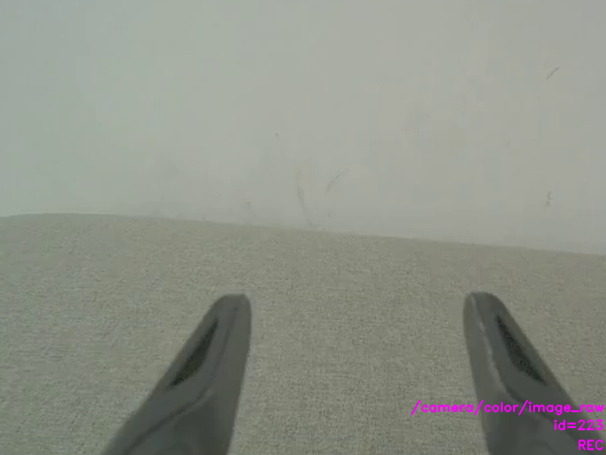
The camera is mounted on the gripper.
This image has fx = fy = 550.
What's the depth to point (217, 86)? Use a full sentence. Point (217, 86) lies at roughly 571 mm from the camera.
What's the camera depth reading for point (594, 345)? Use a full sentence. By my estimate, point (594, 345) is 296 mm from the camera.
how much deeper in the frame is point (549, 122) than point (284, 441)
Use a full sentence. With point (284, 441) set to zero depth, point (549, 122) sits at 261 mm.
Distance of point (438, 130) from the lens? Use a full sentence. The camera depth at point (438, 130) is 546 mm.
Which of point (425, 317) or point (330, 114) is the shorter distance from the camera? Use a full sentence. Of point (425, 317) and point (330, 114), nearest the camera position is point (425, 317).
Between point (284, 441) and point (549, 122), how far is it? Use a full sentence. The straight-line distance between point (549, 122) and point (284, 441) is 418 mm.
